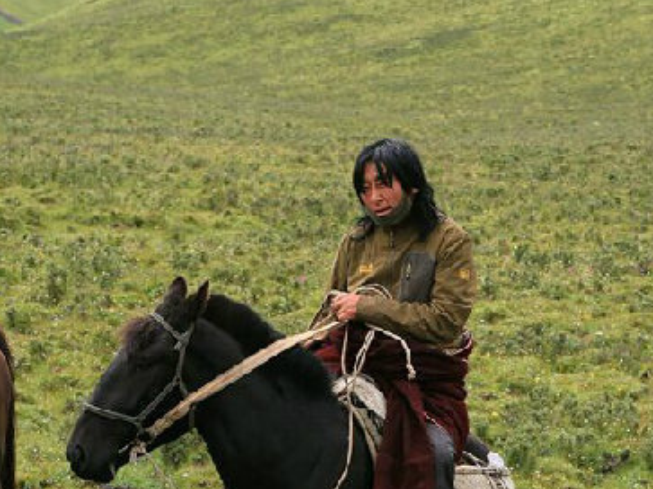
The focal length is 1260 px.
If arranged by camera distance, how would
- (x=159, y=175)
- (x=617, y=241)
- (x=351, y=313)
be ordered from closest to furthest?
(x=351, y=313), (x=617, y=241), (x=159, y=175)

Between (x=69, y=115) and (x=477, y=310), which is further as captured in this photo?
(x=69, y=115)

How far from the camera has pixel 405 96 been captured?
71038 mm

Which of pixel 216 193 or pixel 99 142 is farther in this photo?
pixel 99 142

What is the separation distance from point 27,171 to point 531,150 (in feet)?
67.5

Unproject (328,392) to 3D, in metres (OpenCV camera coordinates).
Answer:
(0.01, 0.86, 7.31)

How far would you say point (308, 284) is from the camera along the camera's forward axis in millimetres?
22914

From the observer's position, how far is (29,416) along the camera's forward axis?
15.5 m

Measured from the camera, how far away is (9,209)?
27676mm

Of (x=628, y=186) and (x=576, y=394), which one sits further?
(x=628, y=186)

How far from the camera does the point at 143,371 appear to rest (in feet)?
22.3

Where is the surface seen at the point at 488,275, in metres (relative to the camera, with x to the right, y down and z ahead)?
(3.17, 0.63, 25.01)

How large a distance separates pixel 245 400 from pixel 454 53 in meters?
75.5

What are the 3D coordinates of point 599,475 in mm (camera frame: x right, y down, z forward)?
(3184, 2703, 14819)

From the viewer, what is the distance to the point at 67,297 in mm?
20863

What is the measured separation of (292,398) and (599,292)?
17.7 meters

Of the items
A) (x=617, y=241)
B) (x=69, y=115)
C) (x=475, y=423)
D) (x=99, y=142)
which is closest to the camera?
(x=475, y=423)

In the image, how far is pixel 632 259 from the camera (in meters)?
27.0

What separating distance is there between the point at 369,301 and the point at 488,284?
56.6 feet

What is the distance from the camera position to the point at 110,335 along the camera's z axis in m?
18.9

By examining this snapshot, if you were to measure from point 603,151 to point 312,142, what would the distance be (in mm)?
10473

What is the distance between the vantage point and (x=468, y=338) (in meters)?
7.61

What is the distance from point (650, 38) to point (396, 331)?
247 ft
